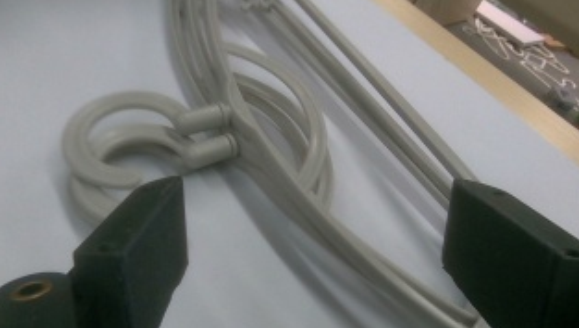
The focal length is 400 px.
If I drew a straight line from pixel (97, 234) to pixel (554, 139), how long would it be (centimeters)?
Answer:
40.3
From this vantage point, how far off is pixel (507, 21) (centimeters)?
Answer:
207.0
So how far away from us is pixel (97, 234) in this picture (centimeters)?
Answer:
7.3
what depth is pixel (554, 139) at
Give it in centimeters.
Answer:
36.7
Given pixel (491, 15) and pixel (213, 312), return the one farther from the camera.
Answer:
pixel (491, 15)
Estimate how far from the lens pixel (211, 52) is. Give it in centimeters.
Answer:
25.2
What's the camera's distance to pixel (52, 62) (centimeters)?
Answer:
25.5
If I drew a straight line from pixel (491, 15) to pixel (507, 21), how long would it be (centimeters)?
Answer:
9.3
